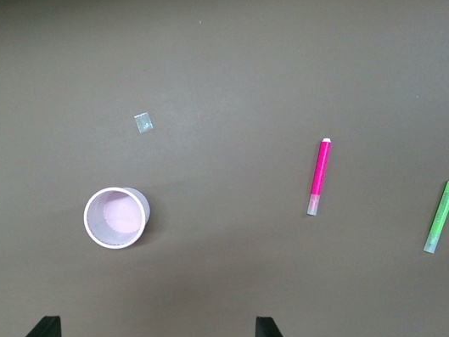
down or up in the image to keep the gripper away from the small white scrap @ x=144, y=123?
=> down
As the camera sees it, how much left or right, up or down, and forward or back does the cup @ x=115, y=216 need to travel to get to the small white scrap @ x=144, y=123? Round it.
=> right 5 centimeters, up 16 centimeters and back 0 centimeters
